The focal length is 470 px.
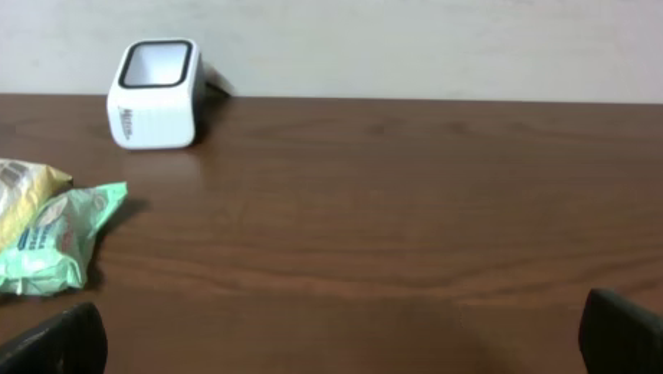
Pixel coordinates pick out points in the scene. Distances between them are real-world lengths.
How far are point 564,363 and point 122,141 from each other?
0.440 m

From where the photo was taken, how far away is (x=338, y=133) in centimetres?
52.4

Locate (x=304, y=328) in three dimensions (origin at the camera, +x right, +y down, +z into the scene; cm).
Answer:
(-1.7, 9.0, 30.0)

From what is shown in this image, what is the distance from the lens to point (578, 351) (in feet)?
0.918

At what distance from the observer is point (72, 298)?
0.326 meters

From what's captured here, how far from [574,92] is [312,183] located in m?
0.366

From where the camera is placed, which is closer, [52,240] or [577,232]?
[52,240]

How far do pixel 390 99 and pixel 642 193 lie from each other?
0.298m

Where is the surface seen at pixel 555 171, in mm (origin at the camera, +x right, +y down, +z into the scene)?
(216, -15, 447)

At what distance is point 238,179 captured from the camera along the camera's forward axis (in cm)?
45.0

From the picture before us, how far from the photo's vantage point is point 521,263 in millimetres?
343

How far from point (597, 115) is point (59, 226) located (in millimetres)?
565

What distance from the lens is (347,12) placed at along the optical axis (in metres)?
0.542

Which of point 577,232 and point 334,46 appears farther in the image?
point 334,46

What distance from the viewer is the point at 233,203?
16.38 inches

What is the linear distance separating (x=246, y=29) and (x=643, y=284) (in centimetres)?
47.9

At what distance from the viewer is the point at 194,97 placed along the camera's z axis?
1.598 ft

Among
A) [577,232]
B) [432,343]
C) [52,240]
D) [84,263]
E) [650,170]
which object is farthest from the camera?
[650,170]

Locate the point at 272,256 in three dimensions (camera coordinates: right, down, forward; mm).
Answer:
(-45, 53, 357)

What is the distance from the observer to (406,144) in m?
0.497

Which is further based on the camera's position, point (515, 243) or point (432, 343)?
point (515, 243)

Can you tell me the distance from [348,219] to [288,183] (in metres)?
0.080

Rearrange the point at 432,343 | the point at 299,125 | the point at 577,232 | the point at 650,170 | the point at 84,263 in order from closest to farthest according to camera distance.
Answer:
the point at 432,343 → the point at 84,263 → the point at 577,232 → the point at 650,170 → the point at 299,125
